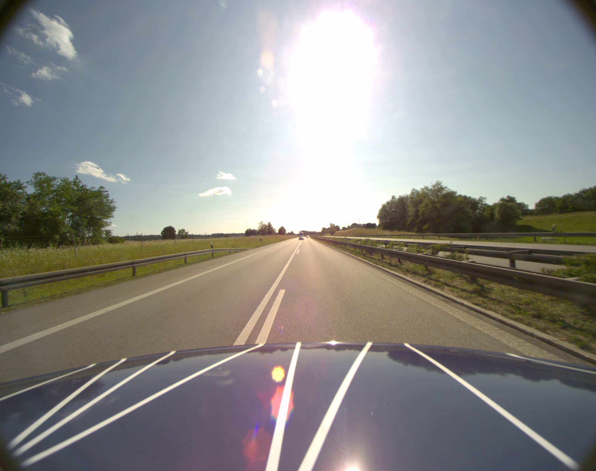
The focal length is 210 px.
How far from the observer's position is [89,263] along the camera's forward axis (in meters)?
11.8

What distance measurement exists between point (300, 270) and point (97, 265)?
1159 cm

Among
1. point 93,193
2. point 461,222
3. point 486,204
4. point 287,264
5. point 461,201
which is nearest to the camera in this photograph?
point 287,264

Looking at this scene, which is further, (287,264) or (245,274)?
(287,264)

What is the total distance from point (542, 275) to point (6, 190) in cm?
4692

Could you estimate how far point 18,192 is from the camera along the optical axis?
2711cm

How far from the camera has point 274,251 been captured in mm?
22785

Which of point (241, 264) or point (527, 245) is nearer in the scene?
point (241, 264)

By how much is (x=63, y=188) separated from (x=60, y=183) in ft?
5.05

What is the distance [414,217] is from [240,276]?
7794cm

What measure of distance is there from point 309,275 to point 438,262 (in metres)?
4.51

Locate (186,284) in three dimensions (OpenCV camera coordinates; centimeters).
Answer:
(-422, 175, 785)

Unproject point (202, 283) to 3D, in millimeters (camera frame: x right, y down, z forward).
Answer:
(-3677, 1723, 7971)

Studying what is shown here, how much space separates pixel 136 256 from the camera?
1554 centimetres

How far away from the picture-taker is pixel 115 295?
673 centimetres

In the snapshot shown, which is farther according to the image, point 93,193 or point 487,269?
point 93,193

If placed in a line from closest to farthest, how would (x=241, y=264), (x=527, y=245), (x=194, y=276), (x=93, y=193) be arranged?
(x=194, y=276), (x=241, y=264), (x=527, y=245), (x=93, y=193)

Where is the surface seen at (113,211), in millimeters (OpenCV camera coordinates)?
(-38269, -5468, 43033)

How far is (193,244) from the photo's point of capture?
2429cm

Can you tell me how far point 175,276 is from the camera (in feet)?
32.4

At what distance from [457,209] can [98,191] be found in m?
93.7

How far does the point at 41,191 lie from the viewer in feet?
104

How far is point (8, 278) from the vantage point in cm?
833
